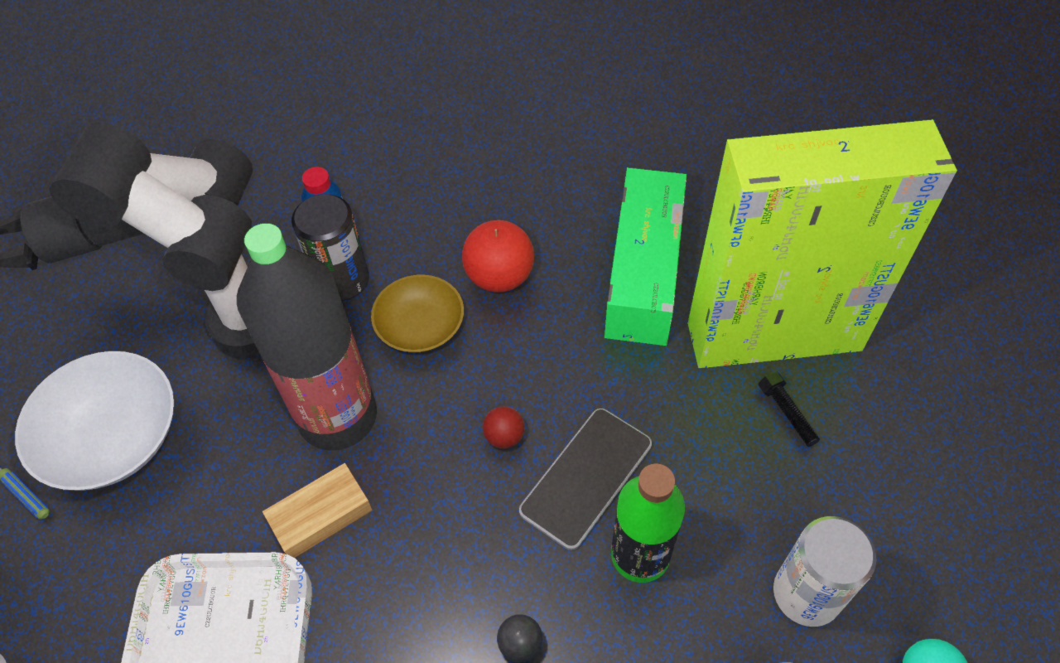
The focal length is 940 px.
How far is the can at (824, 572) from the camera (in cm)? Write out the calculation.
Real size ≈ 6.4 cm
Edge pixels: (794, 545), (852, 597)
Apparent size = √((852 - 794)² + (597 - 545)²) = 78 px
Distance = focal length · real size / apparent size = 940 · 6.4 / 78 = 77.1 cm
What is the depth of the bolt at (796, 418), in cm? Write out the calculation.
Real size ≈ 8.8 cm
Edge pixels: (766, 375), (814, 443)
Apparent size = √((814 - 766)² + (443 - 375)²) = 83 px
Distance = focal length · real size / apparent size = 940 · 8.8 / 83 = 99.7 cm
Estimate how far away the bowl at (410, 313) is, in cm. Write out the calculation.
Real size ≈ 10.6 cm
Edge pixels: (371, 313), (463, 313)
Apparent size = 463 - 371 = 92 px
Distance = focal length · real size / apparent size = 940 · 10.6 / 92 = 108.3 cm
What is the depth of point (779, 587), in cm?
89.3
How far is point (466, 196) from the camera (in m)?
1.201
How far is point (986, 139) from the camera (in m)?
1.233
